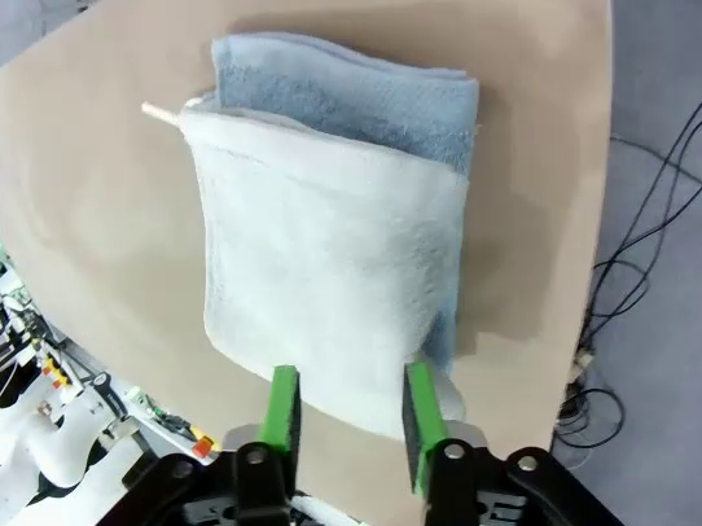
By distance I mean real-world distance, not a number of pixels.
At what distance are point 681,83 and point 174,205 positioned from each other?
3.250 ft

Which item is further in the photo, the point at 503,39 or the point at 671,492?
the point at 671,492

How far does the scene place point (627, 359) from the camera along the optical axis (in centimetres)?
116.3

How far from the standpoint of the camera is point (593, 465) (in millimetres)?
1426

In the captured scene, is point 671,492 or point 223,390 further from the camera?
point 671,492

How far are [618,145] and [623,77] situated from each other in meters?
0.158

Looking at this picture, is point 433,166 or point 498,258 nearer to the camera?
point 433,166

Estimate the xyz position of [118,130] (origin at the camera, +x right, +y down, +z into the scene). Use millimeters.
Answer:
(-208, -122, 378)

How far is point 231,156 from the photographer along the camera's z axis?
21.0cm

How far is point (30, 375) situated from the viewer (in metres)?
3.733

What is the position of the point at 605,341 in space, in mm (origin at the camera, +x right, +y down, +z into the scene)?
(718, 214, 1178)

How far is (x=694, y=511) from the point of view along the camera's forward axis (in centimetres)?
123.2

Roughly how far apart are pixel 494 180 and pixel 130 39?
28.6 centimetres

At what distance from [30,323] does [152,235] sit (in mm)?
2064

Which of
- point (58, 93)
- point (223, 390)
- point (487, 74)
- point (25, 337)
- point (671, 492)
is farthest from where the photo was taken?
point (25, 337)

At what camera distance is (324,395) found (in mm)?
248

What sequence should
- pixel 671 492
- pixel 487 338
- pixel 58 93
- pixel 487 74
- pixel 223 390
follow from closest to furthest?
1. pixel 487 74
2. pixel 487 338
3. pixel 58 93
4. pixel 223 390
5. pixel 671 492

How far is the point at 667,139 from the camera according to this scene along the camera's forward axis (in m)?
0.844

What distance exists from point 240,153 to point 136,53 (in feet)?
0.626

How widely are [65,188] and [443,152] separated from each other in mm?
523

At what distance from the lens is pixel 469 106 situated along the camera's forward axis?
174mm

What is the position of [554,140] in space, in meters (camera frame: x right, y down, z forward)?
(0.089, -0.054, 0.188)

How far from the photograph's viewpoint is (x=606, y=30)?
0.151 m
